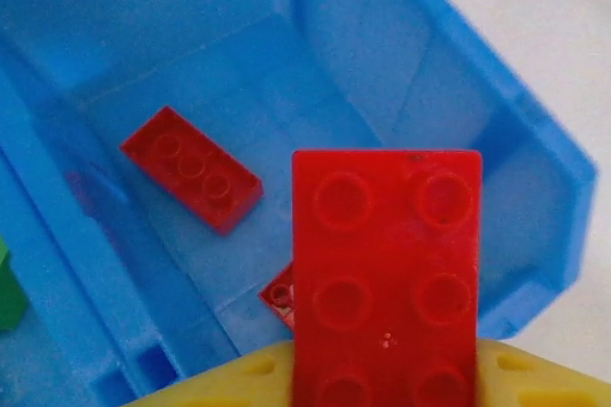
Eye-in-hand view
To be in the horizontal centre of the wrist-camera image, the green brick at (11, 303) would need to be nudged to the right.
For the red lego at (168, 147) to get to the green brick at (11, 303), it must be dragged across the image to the left.
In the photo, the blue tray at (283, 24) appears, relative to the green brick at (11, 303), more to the right.
